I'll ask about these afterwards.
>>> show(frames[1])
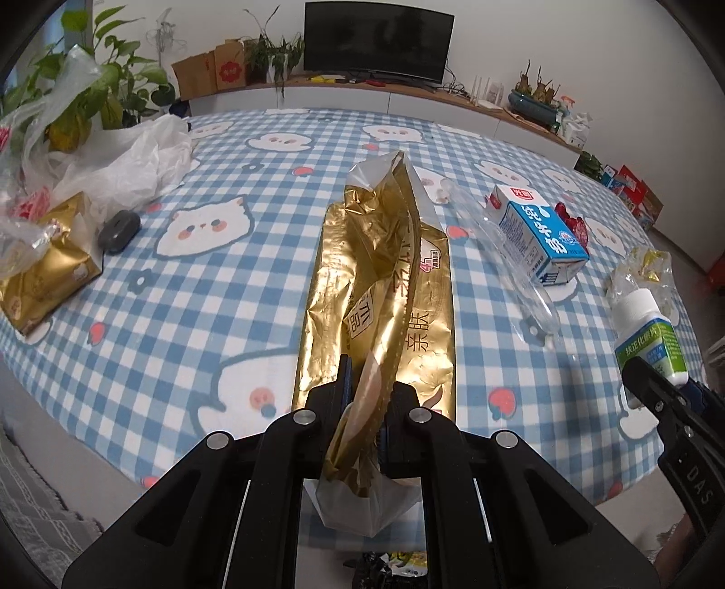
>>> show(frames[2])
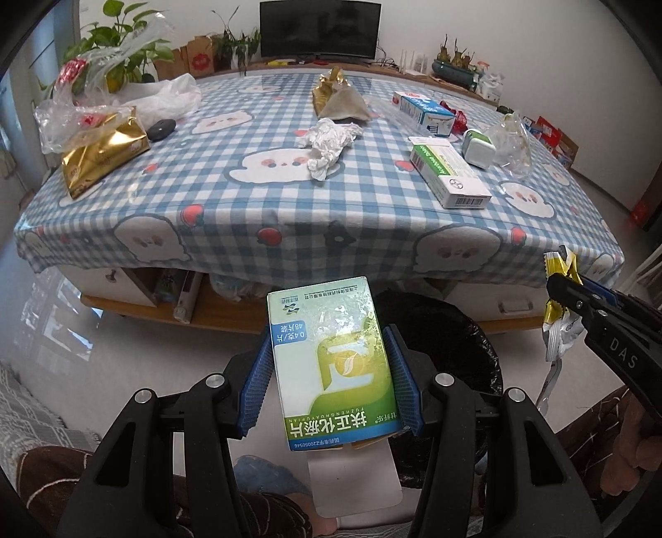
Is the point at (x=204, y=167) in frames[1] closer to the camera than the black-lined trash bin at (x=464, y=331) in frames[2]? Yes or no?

yes

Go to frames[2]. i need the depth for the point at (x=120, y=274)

0.352 meters

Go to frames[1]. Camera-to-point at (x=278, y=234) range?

0.235 meters

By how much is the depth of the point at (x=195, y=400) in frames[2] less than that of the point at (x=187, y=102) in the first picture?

1.013 meters

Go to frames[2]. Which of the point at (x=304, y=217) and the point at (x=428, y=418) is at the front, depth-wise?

the point at (x=428, y=418)

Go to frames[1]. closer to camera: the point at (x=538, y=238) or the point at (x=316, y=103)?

the point at (x=538, y=238)

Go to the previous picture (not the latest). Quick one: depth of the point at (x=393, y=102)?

1.099 meters

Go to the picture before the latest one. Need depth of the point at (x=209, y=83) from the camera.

0.964 meters

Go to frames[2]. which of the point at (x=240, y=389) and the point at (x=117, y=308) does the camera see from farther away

the point at (x=117, y=308)

